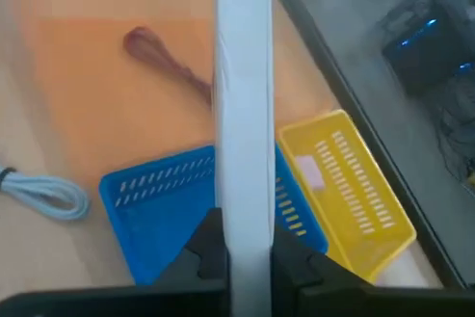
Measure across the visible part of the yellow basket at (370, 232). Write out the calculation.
Physical size ≈ 15.1 cm
Opposite edges: (302, 122), (385, 266)
Apparent size = √((385 - 302)² + (266 - 122)²) = 166 px
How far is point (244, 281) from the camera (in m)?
0.08
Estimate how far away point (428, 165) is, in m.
2.28
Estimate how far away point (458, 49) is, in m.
2.20
